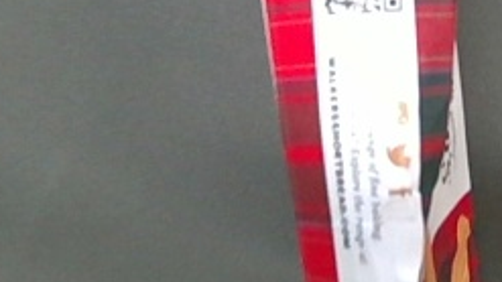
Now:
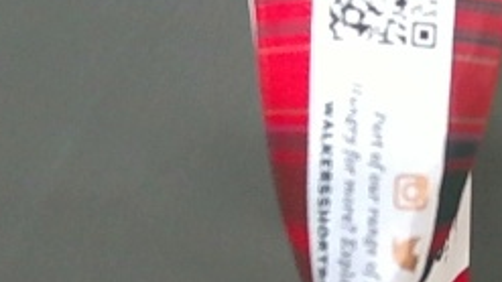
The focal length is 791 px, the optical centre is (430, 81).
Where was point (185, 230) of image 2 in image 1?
[187, 255]
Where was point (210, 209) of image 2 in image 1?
[213, 233]
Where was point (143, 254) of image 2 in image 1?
out of view
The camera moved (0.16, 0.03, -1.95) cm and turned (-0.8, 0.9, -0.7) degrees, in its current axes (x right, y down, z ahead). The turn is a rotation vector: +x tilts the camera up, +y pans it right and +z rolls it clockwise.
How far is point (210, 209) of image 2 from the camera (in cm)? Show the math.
In image 1: (213, 233)
Lens distortion: small
Corrected for the turn = (213, 233) rotated by (0.8, -0.9, 0.7) degrees = (198, 219)
Shift in x = 198 - 210 = -12 px
Pixels from centre = 198 - 430 = -232 px
Depth = (focal length · move right - pixels from centre · move ahead) / shift = (791 · 0.16 - (-232) · (-1.95)) / (-12) = (126.56 - 452.4) / (-12) = -325.84 / (-12) = 27.2 cm
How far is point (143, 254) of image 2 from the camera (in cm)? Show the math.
In image 1: out of view, so can't triangulate
Estimated depth ≈ 28.0 cm
